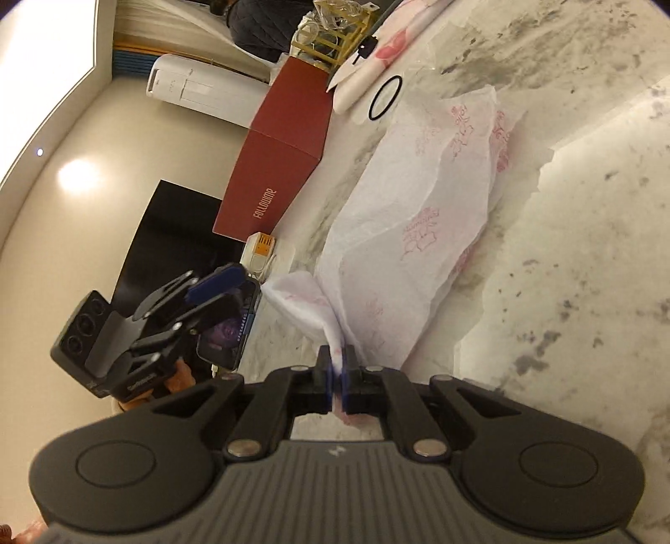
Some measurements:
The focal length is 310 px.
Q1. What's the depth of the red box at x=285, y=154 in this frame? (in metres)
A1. 0.395 m.

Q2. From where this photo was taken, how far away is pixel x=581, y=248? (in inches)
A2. 3.1 in.

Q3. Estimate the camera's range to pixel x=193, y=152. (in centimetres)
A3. 194.7 cm.

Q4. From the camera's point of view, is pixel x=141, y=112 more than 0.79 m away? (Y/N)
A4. Y.

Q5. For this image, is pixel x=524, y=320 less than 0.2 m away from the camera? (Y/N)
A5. Y.

